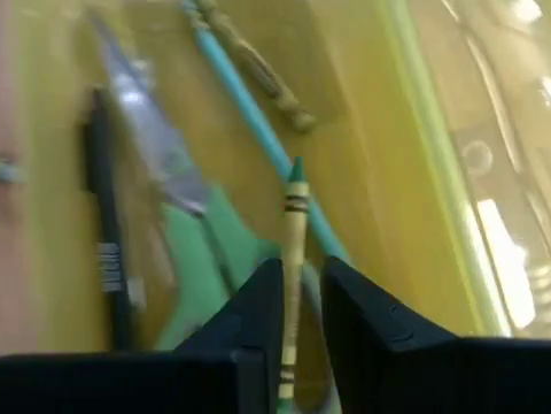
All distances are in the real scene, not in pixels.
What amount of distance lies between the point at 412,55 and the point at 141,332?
7.31 inches

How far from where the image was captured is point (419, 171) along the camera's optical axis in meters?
0.182

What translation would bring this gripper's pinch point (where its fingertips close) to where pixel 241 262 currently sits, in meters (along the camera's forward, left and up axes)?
(0.040, 0.021, -0.003)

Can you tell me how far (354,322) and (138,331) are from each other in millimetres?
104

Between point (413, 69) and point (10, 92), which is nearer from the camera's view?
point (10, 92)

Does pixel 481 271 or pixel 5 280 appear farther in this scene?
pixel 481 271

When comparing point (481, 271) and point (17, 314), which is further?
point (481, 271)

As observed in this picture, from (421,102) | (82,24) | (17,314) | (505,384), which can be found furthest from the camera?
(421,102)

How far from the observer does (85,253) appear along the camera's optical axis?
0.149m

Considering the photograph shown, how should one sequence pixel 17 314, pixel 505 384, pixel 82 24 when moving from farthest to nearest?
pixel 82 24, pixel 17 314, pixel 505 384

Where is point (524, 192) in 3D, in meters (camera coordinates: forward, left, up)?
(0.190, -0.125, 0.007)

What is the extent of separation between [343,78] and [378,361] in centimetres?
15.3

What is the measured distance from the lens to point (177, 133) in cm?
16.4

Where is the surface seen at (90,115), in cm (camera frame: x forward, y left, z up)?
(15.9, 8.1, 4.0)

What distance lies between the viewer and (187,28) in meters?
0.177

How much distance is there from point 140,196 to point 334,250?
86mm

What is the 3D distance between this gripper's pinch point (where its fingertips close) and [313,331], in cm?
5.5

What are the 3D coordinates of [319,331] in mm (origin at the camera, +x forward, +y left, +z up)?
(154, -18, -51)

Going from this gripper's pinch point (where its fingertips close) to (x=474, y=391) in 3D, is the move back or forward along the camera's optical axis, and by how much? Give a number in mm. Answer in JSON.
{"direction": "back", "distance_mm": 71}

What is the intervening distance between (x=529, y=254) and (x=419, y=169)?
0.067 meters

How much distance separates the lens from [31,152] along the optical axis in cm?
15.4

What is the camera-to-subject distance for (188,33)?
0.177m

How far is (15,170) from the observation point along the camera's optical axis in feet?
0.492

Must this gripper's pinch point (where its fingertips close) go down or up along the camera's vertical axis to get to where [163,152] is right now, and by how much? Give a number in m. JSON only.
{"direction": "up", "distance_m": 0.042}

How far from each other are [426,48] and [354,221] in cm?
10.5

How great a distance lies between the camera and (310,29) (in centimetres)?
18.9

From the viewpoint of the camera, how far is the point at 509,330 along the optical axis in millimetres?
171
